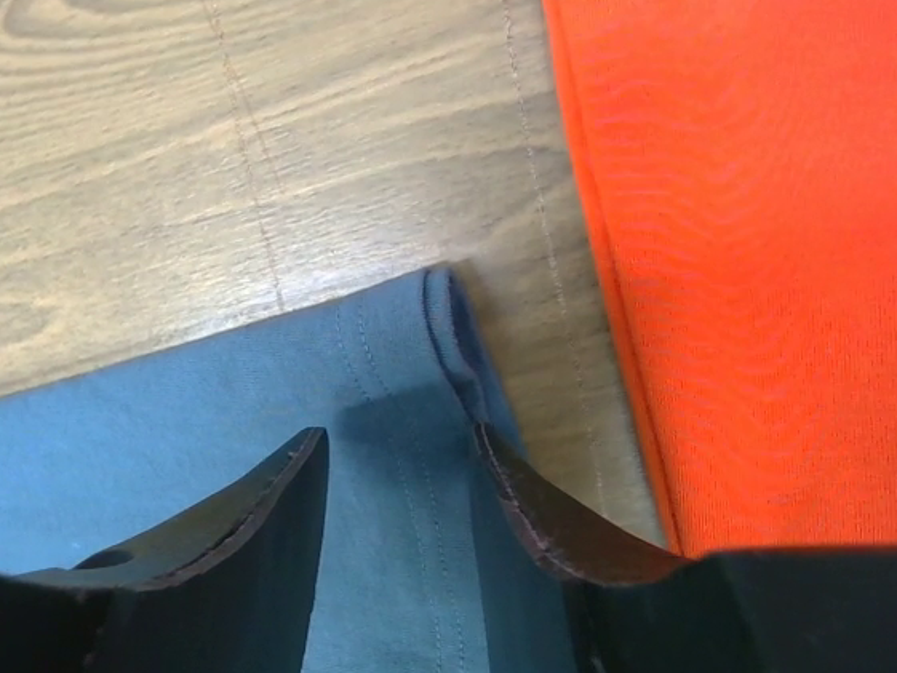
can u tell if the cloth @ (x=744, y=109) is left or right of gripper
Answer: right
how far do the fingers have to go forward to get to the cloth @ (x=744, y=109)
[cm] Number only.
Answer: 3
